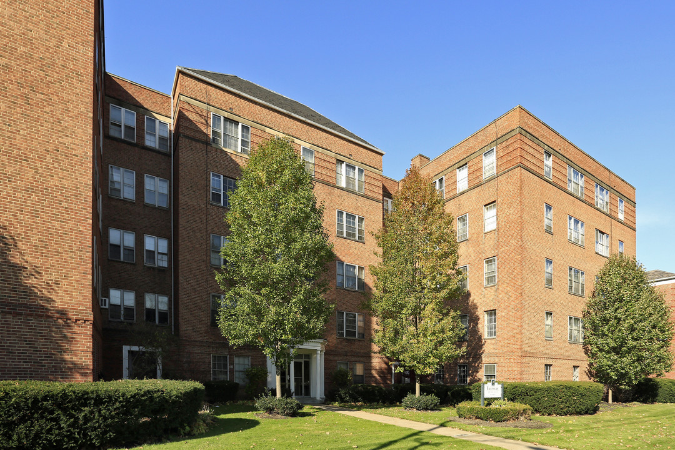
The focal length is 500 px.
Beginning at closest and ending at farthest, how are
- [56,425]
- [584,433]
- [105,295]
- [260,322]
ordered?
[56,425] → [584,433] → [260,322] → [105,295]

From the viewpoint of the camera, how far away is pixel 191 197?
25641mm

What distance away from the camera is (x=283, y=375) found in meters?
27.4

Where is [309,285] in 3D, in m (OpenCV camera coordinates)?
(-1.16, 2.51, 20.83)

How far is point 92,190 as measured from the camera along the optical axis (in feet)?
47.4

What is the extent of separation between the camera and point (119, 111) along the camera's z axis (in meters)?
25.7

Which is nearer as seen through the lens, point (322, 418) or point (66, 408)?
point (66, 408)

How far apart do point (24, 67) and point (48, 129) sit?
5.68ft

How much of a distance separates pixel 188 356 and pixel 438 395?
13.7 meters

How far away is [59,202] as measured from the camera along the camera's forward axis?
13.5 metres

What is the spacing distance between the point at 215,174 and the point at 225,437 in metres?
15.9

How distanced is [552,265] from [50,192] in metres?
26.3

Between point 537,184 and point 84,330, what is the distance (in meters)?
25.0

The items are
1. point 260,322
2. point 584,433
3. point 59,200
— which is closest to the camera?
point 59,200

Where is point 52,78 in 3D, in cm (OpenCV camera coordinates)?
(-789, -406, 1388)

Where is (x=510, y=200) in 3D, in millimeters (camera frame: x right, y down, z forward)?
(9954, -1381, 28750)

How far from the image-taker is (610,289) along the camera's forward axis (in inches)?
1182

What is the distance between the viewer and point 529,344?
27188mm

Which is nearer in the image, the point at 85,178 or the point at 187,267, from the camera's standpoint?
the point at 85,178

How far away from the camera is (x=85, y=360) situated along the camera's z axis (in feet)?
42.8

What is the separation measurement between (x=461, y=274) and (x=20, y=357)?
803 inches

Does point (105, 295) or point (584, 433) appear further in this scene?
point (105, 295)

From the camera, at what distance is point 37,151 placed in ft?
43.7
